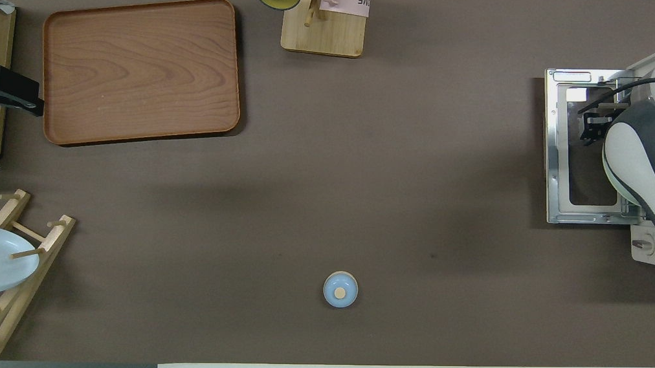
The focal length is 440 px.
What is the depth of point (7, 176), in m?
0.845
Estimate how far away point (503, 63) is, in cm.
87.5
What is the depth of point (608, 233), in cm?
84.2
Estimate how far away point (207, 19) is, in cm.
86.9
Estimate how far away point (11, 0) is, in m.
0.872
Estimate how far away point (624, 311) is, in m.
0.826
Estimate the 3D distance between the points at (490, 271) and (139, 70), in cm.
77.4
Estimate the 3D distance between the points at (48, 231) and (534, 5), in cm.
102.0
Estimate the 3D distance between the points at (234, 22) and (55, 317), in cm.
64.3
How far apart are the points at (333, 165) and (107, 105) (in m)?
0.448
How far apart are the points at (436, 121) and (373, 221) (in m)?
0.227
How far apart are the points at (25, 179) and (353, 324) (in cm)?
68.2
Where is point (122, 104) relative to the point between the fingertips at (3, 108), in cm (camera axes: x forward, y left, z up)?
30.4, 1.2, 4.1
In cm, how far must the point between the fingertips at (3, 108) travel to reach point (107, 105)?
30.8
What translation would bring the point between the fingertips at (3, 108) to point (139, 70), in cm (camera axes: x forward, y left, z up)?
30.7, -1.9, 10.8
